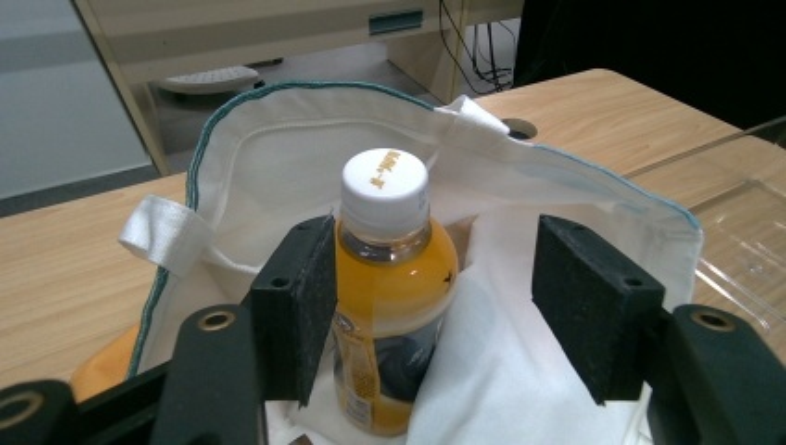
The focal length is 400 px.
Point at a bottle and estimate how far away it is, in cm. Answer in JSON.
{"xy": [397, 264], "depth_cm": 14.3}
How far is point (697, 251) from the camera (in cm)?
19.0
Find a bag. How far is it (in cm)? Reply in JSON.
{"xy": [503, 394], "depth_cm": 19.8}
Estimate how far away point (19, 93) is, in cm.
104.4
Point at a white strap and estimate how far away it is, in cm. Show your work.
Position in the image: (167, 234)
Edges: (152, 263), (181, 205)
Span in pixels = √((181 − 152)² + (263 − 205)²) = 65 px
True span ≈ 2.3 cm
Distance = focal length × true span / span in pixels = 400 × 2.3 / 65 = 14.2 cm
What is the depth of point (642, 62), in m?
1.356
